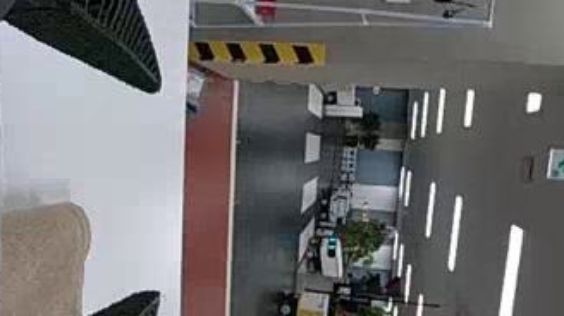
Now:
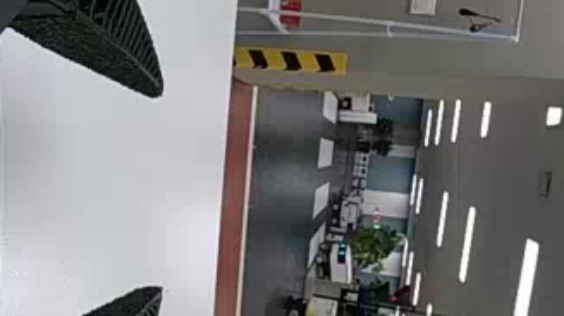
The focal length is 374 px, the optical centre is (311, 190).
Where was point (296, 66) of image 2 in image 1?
[275, 58]
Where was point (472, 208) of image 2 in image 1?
[458, 198]
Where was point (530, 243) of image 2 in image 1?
[515, 229]
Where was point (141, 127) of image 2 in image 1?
[82, 101]
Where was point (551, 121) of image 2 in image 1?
[531, 107]
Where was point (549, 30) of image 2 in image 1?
[522, 15]
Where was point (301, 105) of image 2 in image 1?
[285, 100]
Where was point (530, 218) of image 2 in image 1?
[514, 205]
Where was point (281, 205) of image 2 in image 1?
[268, 201]
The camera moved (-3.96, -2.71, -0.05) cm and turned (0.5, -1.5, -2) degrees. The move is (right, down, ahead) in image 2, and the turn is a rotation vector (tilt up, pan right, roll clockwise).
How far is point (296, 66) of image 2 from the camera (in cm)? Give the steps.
Match in image 1: (275, 58)
Lens distortion: small
With the camera's turn undone = (275, 58) rotated by (-0.5, 1.5, 2) degrees = (289, 61)
Parallax in x = 289 - 296 = -7 px, too small to triangulate
Depth by eye ≈ 205.5 cm
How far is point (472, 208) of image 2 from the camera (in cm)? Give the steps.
Match in image 1: (458, 198)
Lens distortion: small
With the camera's turn undone = (458, 198) rotated by (-0.5, 1.5, 2) degrees = (469, 207)
Parallax in x = 469 - 472 = -3 px, too small to triangulate
Depth by eye ≈ 617.9 cm
